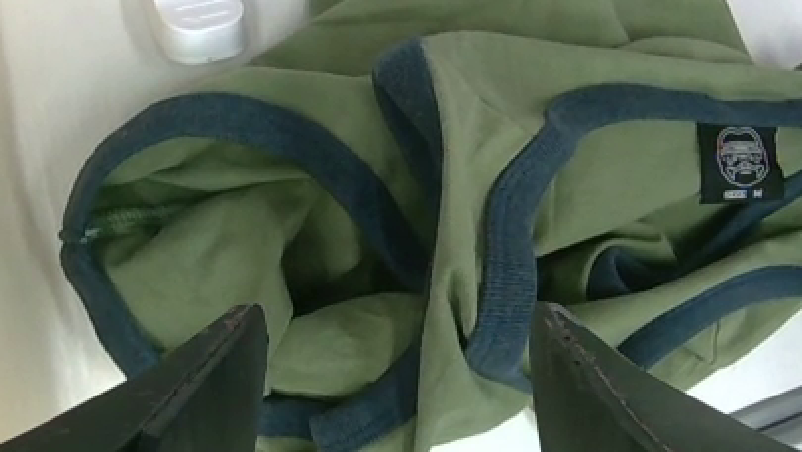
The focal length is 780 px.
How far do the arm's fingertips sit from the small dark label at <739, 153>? approx. 22.0cm
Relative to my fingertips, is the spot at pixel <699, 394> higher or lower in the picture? lower
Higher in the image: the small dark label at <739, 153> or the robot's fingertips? the small dark label at <739, 153>
